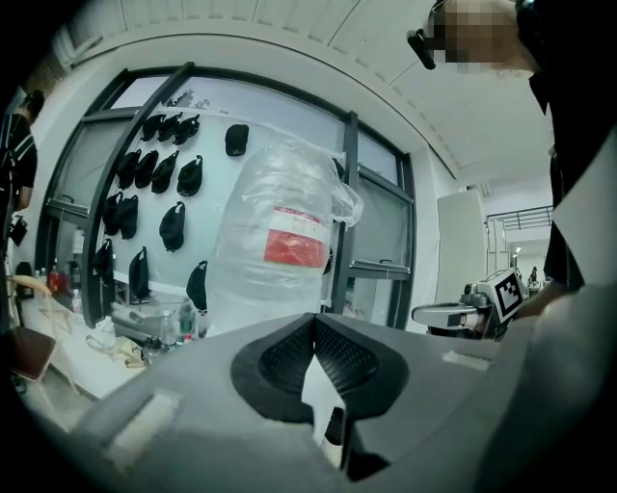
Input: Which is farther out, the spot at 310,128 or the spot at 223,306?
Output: spot at 310,128
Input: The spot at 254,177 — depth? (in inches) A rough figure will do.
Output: 10
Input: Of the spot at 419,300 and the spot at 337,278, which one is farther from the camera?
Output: spot at 419,300
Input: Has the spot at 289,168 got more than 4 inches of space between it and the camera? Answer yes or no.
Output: yes
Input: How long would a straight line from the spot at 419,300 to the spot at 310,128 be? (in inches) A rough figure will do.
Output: 75
